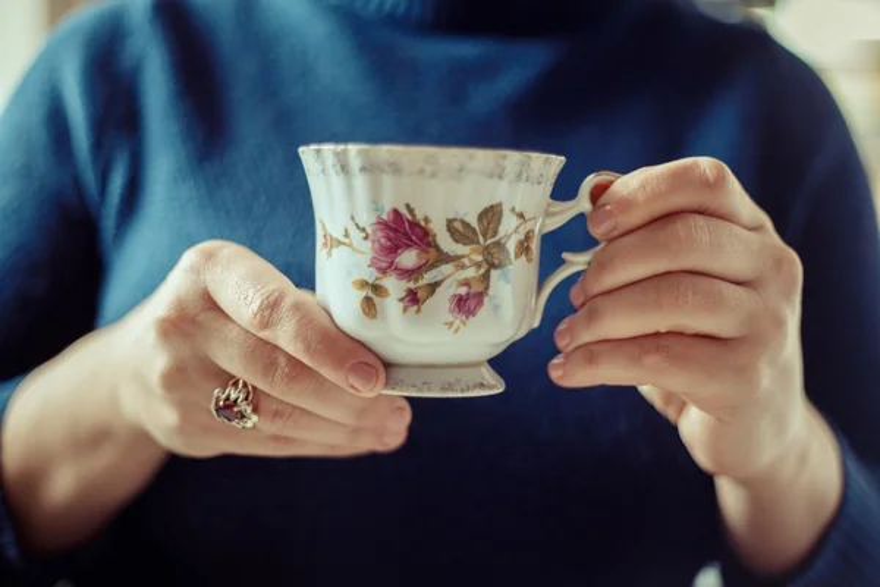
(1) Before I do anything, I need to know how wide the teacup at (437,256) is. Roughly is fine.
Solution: 0.09 meters
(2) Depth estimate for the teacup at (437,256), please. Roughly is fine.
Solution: 0.40 meters
